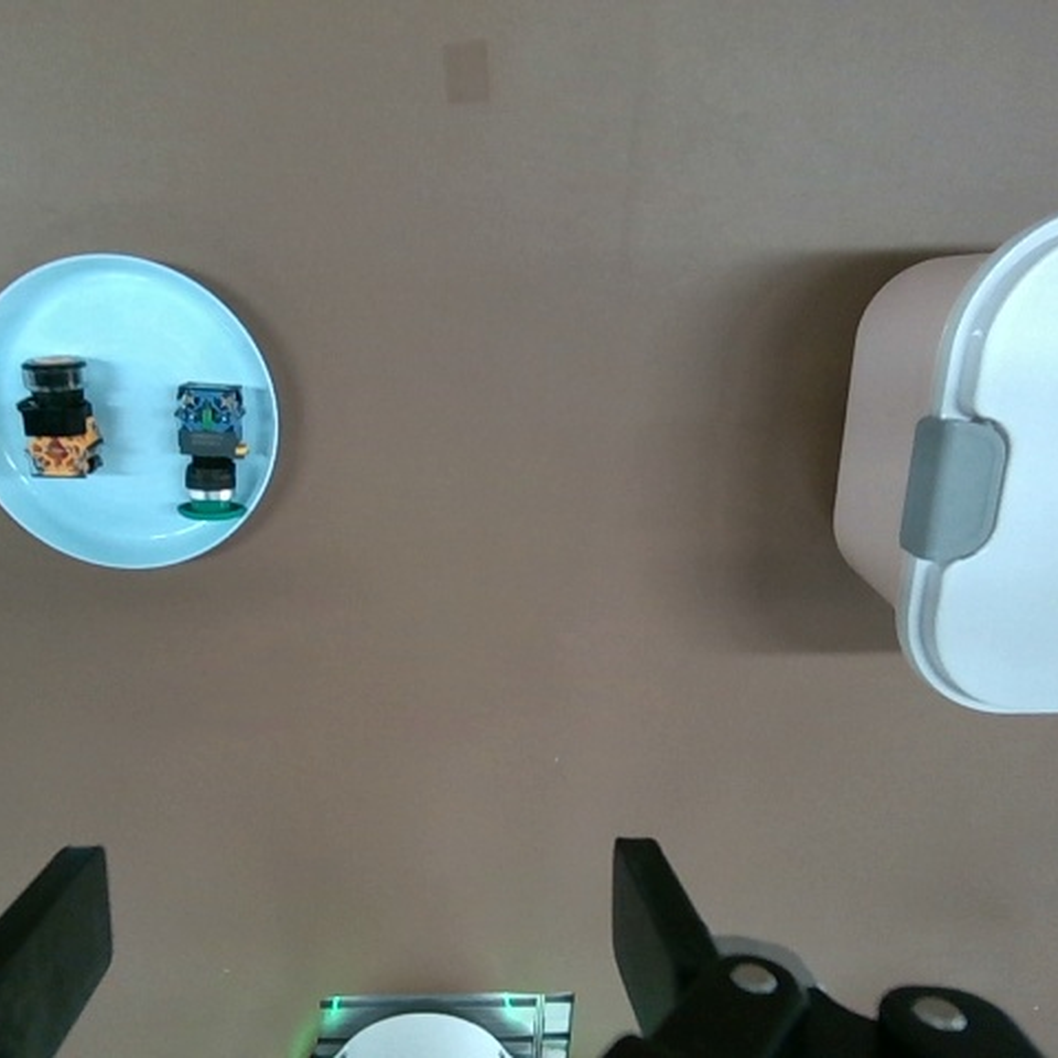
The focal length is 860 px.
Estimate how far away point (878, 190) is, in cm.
48.0
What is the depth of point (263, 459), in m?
0.515
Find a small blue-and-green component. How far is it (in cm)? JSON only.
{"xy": [210, 446], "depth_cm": 49.2}
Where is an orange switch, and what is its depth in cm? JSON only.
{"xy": [58, 422], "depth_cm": 48.6}
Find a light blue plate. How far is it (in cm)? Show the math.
Pixel: (131, 514)
Opposite edges: (1, 293), (236, 529)
Span in the image = √((236 − 1)² + (529 − 293)²) = 333 px
Real span ≈ 18.6 cm
Distance from the camera = focal length × real span ÷ span in the image = 860 × 18.6 ÷ 333 = 48.0 cm
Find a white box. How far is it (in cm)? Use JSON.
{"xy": [1032, 463], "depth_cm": 36.5}
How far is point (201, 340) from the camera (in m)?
0.500
